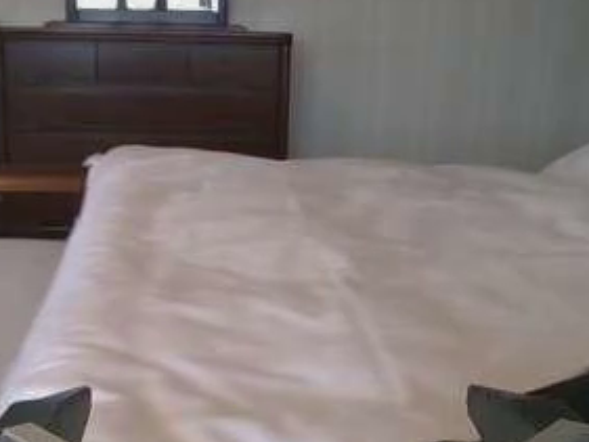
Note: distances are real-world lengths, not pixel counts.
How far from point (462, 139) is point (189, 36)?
143.5 cm

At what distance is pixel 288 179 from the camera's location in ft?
4.765

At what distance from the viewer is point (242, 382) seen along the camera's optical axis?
2.160 feet

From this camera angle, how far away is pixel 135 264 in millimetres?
967

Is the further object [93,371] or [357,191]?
[357,191]

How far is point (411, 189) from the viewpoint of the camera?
1438 millimetres

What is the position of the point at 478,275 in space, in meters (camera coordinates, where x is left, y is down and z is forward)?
(-0.211, 0.063, 0.971)

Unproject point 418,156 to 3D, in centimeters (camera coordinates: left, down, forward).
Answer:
(-56.9, -30.2, 389.7)

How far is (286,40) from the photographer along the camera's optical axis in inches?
126.69

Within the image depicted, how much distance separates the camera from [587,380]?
0.499 metres

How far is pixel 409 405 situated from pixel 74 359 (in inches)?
10.95

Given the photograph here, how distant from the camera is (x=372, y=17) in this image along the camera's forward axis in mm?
3717

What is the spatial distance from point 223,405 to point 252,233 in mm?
492

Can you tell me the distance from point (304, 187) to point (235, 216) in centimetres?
24.4

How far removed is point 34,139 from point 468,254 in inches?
96.52

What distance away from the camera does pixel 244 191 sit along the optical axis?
52.85 inches

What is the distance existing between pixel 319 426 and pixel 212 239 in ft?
1.702

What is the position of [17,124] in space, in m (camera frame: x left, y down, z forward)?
(1.070, -0.372, 3.125)

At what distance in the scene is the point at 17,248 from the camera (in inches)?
64.56
